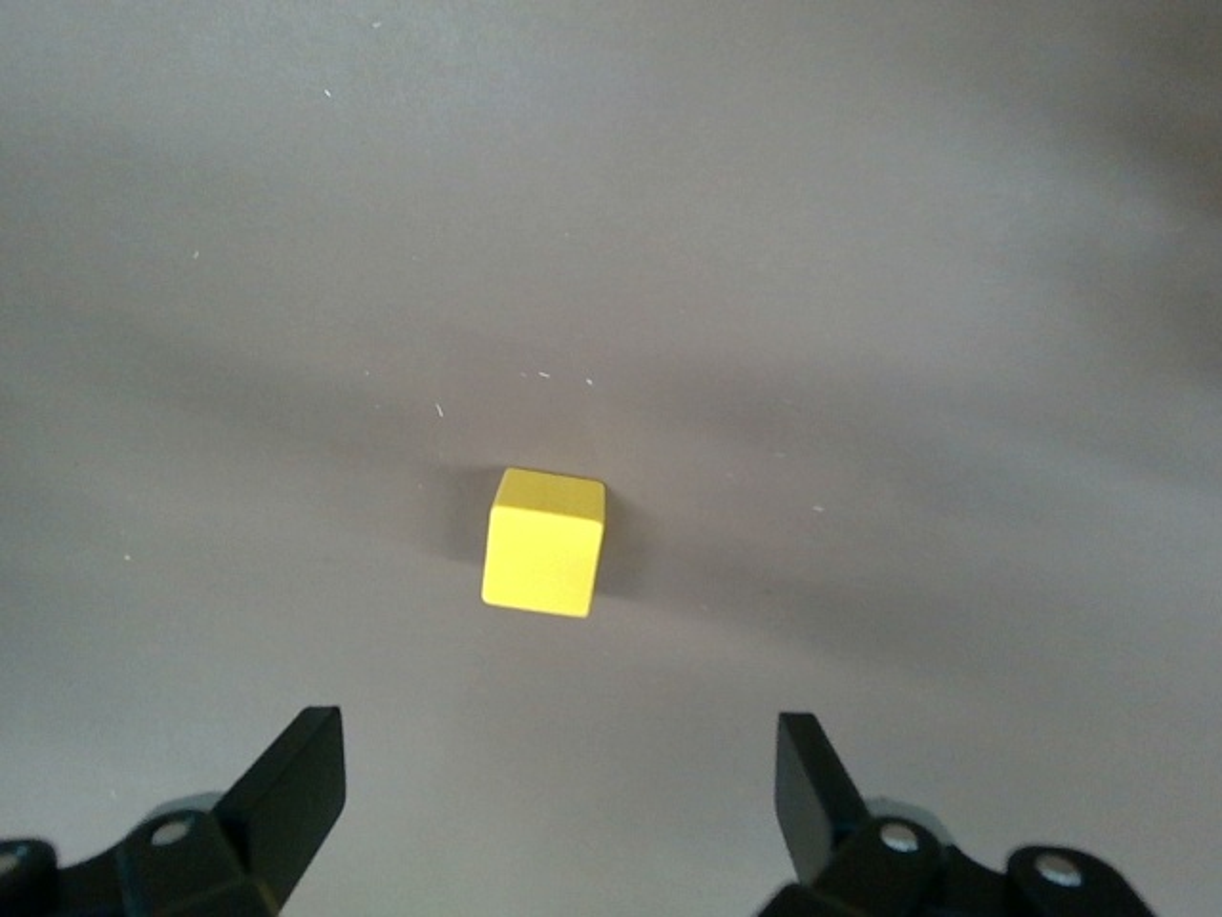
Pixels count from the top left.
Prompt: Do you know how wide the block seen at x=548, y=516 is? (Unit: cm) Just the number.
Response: 4.9

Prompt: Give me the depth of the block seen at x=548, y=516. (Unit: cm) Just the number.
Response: 32.4

